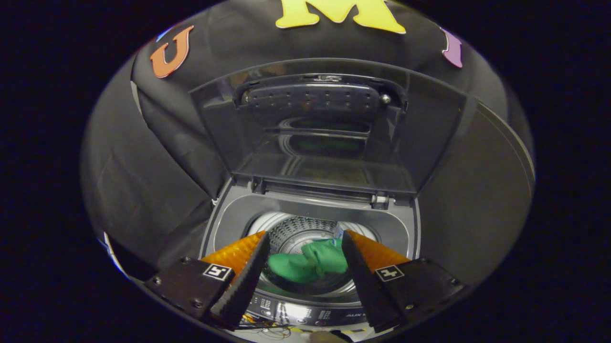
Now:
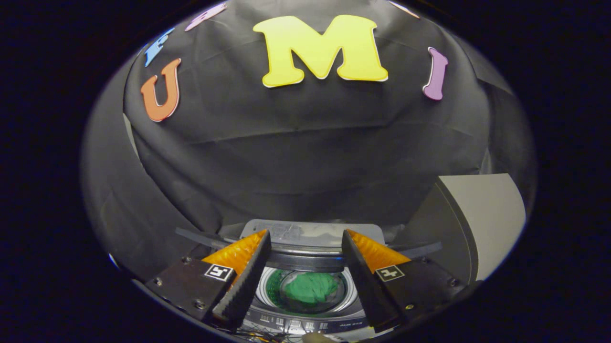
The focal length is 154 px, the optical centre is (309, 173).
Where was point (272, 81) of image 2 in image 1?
[286, 23]
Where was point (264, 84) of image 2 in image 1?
[277, 25]
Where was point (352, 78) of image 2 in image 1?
[368, 25]
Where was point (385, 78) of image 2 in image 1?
[403, 32]
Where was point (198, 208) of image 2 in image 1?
[201, 162]
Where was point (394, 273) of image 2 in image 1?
on the gripper
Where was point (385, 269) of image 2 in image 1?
on the gripper
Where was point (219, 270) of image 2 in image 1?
on the gripper
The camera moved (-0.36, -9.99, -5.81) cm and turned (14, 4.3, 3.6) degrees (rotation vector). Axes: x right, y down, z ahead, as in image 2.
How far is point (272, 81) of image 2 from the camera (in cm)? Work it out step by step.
Same point in image 1: (286, 23)
Lens distortion: too large to triangulate
Depth ≈ 34.2 cm
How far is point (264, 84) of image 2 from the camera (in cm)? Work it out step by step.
Same point in image 1: (277, 25)
Lens distortion: too large to triangulate
Depth ≈ 34.5 cm
